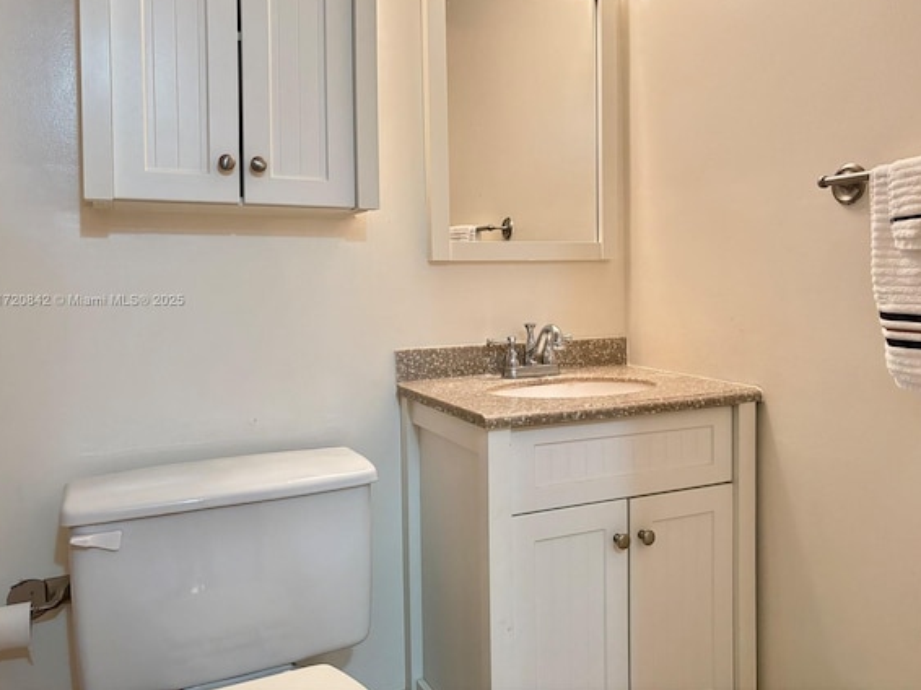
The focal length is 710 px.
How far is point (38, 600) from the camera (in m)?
1.312
